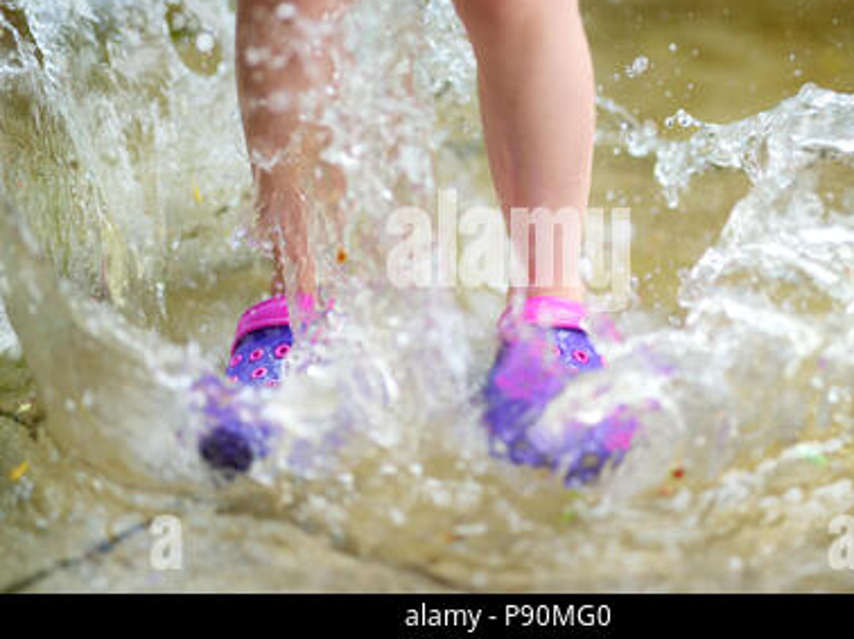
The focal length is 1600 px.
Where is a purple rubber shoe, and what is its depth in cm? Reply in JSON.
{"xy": [538, 384], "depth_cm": 108.4}
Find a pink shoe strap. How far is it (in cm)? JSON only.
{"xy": [269, 314], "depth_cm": 117.4}
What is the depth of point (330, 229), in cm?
112.7
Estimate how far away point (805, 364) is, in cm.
106.5
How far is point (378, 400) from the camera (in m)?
1.08
